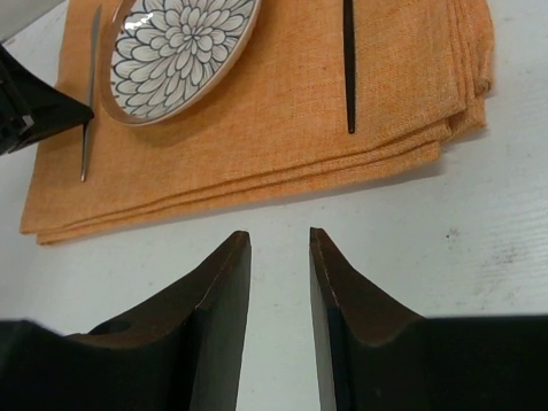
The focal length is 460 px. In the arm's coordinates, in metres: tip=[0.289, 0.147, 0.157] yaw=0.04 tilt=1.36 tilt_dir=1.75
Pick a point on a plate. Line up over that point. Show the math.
Plate: pixel (184, 17)
Spot straight below the gripper: (422, 302)
Error right in the picture ≈ -0.190 m
Error up in the picture ≈ 0.290 m
Picture right, in the arm's axes = (cos(yaw), sin(yaw)) = (cos(0.04), sin(0.04)) = (0.999, 0.040)
Picture up, in the arm's axes = (-sin(yaw), cos(yaw)) = (-0.040, 0.999)
Move = error right · picture right + error up · picture up = -0.190 · (0.999, 0.040) + 0.290 · (-0.040, 0.999) = (-0.201, 0.282) m
Goal = tip + move = (0.289, 0.147) + (-0.201, 0.282) = (0.088, 0.429) m
Distance to move = √((-0.201)² + 0.282²) = 0.346 m
Lined up already (within 0.02 m)? 0.346 ≥ 0.02, so no
